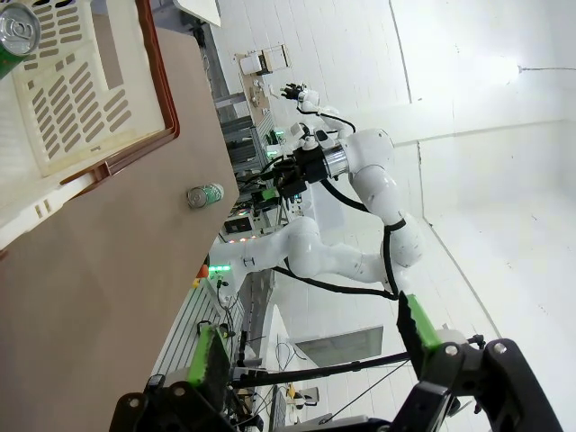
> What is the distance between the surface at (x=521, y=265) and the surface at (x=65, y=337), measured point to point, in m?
3.799 meters.
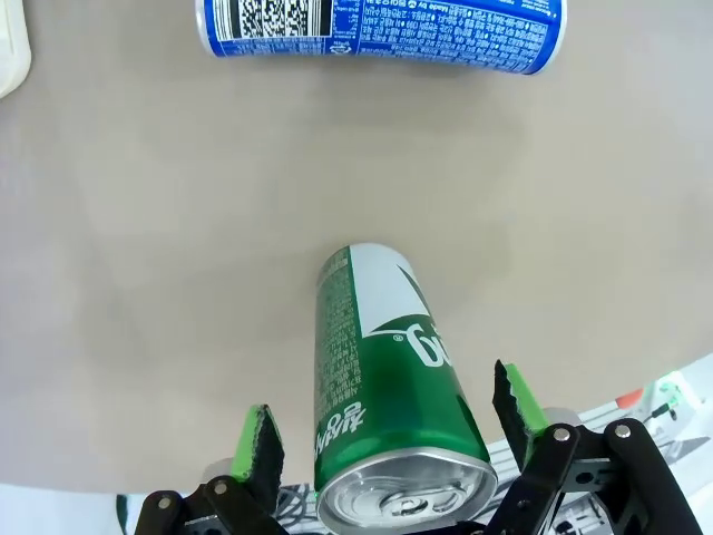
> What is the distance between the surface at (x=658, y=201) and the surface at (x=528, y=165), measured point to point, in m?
0.108 meters.
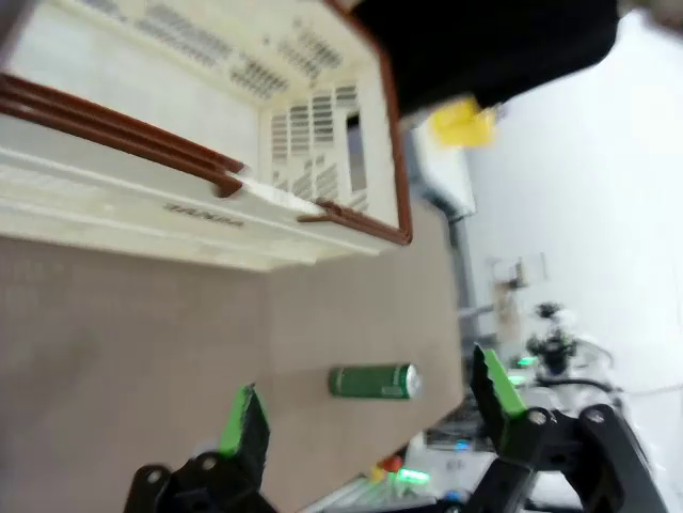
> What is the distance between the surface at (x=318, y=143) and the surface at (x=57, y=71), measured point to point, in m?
0.319 meters.
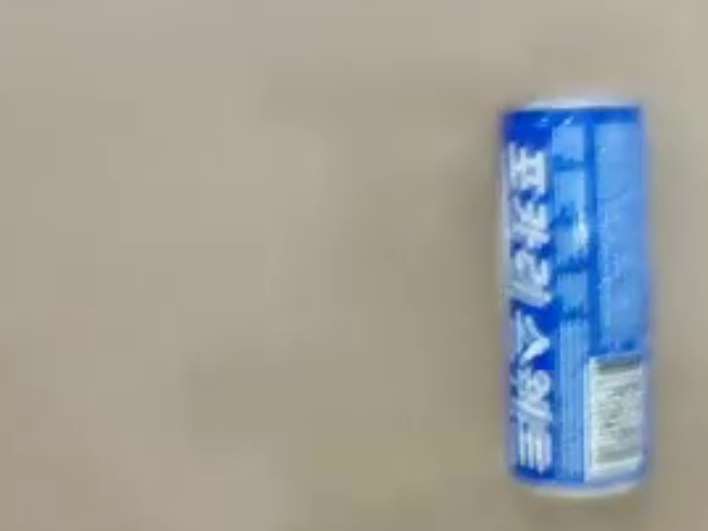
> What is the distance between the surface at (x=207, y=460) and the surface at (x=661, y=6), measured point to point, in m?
0.257 meters.
